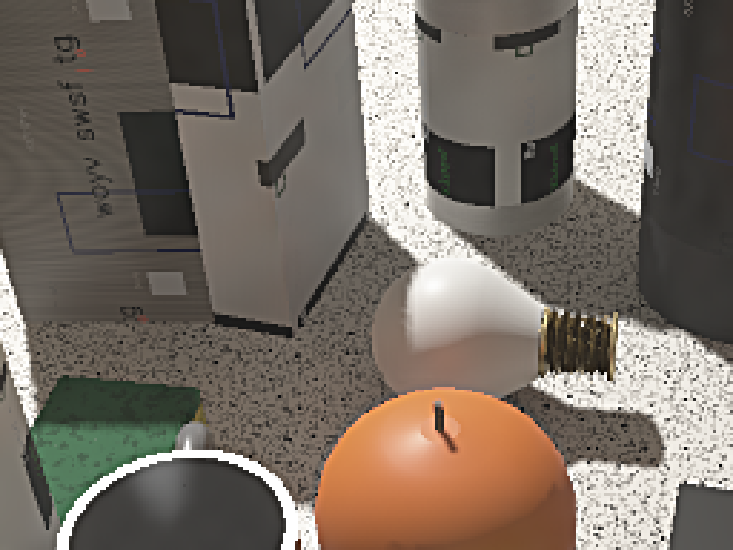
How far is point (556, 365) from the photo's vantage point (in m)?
0.488

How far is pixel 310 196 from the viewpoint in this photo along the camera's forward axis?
54.7cm

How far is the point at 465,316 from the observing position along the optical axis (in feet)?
1.561

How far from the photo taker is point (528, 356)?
483 millimetres

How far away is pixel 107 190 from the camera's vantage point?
53.1 cm

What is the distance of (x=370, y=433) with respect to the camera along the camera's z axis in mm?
404
